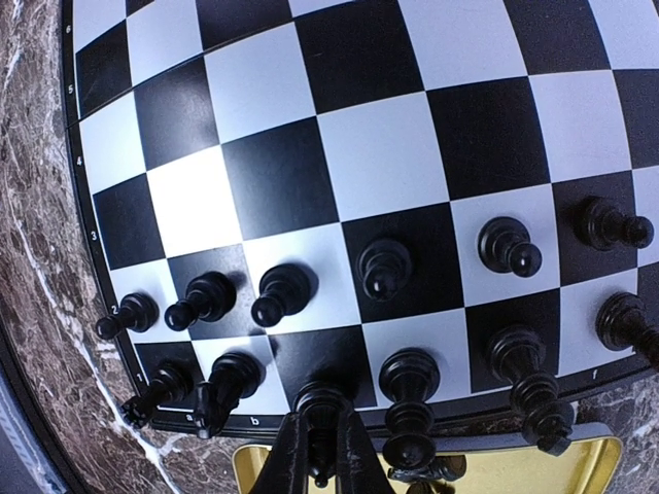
Input: camera distance: pixel [487, 439] less than pixel [323, 450]? (yes/no)
Output: No.
Input: What depth does the camera see pixel [371, 38] at?
Output: Approximately 0.088 m.
Input: In the actual world, pixel [262, 97] is how far from pixel [323, 450]?
Output: Approximately 0.097 m.
